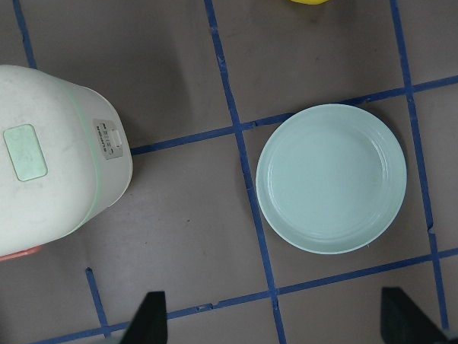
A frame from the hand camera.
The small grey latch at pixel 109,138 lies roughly twelve inches from the fingertips.
